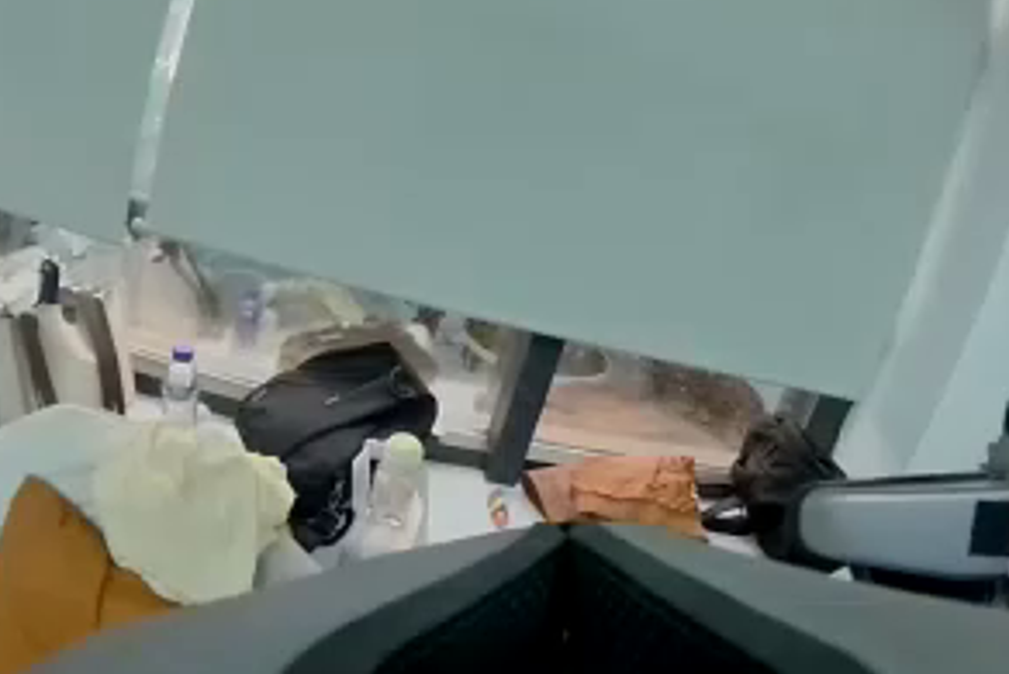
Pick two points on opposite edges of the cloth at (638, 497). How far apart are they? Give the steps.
Real size ≈ 36.6 cm
Edge pixels: (533, 497), (696, 497)
Apparent size = 696 − 533 = 163 px
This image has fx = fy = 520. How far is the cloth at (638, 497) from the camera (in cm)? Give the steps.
Distance = focal length × real size ÷ apparent size = 520 × 36.6 ÷ 163 = 116.8 cm
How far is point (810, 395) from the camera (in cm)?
149.7
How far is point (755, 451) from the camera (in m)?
1.24
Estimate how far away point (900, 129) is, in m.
1.15
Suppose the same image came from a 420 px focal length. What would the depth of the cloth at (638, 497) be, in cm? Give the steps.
Distance = focal length × real size ÷ apparent size = 420 × 36.6 ÷ 163 = 94.3 cm
